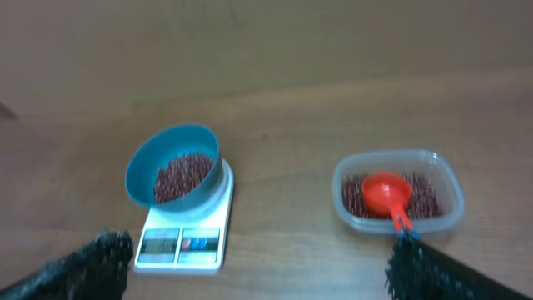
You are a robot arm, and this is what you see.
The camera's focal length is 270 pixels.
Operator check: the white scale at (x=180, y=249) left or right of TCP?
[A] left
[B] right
A

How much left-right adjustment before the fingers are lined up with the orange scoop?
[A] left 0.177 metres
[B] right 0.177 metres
B

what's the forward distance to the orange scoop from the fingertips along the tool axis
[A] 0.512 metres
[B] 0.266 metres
B

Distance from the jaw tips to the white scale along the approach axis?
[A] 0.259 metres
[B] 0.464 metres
A

